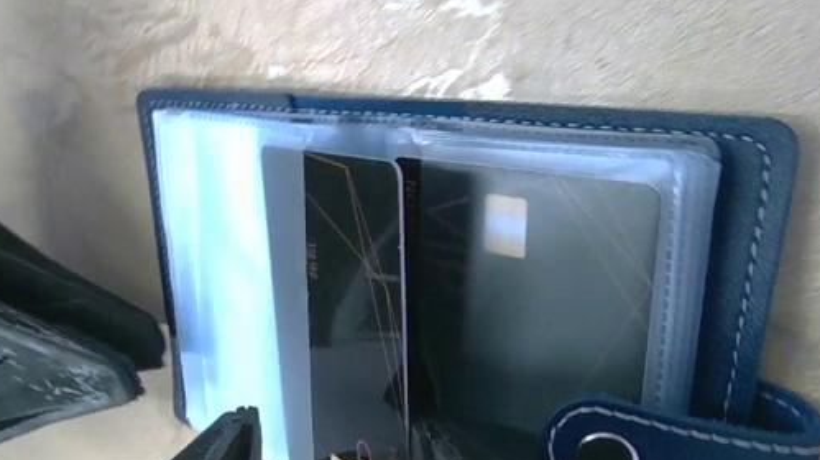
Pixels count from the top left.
<question>For the next grasp on the wallet at x=479, y=263, shift left or shift right?</question>
<answer>right</answer>
<question>How far into the scene is the wallet at x=479, y=263, counting from the camera?</question>
<answer>0.14 meters</answer>
